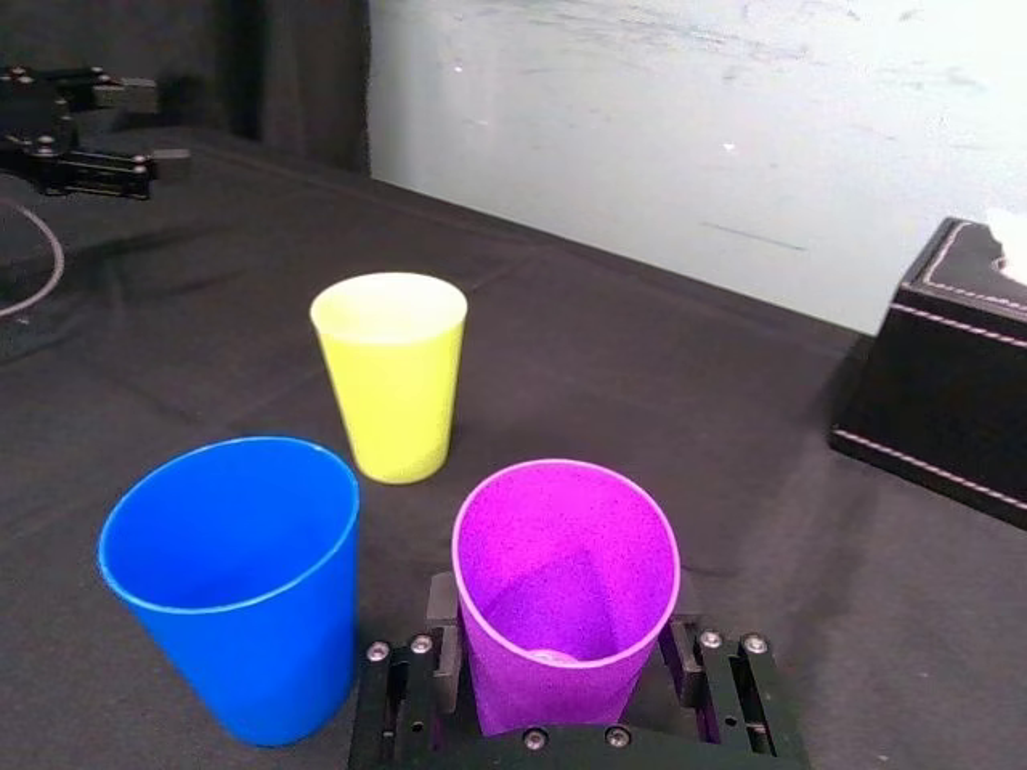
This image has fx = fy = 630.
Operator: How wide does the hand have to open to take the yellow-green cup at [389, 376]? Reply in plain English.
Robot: Around 54 millimetres across.
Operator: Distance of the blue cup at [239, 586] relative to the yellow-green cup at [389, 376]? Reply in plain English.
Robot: Around 92 millimetres.
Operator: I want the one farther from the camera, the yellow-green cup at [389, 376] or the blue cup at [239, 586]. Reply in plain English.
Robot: The yellow-green cup, it's more distant.
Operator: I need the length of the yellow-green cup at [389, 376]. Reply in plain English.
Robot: Maybe 96 millimetres.
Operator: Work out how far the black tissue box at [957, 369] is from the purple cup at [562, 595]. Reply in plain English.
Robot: Estimated: 210 millimetres.
